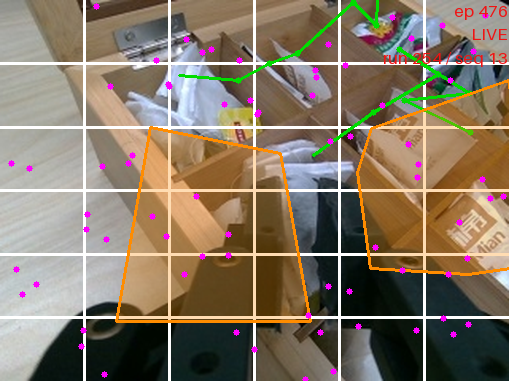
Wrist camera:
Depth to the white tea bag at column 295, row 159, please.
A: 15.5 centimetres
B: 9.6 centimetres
A

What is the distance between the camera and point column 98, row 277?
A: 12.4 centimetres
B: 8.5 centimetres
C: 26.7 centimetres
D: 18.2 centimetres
D

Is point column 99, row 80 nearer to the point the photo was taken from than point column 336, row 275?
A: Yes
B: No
B

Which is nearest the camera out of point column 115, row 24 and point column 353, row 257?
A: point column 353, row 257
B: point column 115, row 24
A

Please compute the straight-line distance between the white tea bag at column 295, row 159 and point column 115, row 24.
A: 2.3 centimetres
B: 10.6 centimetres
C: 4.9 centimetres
B

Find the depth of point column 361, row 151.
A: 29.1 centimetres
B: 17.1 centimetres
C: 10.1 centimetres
B

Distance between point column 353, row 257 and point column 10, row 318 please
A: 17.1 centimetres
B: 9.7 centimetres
A

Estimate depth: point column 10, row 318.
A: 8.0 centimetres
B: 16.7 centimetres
B

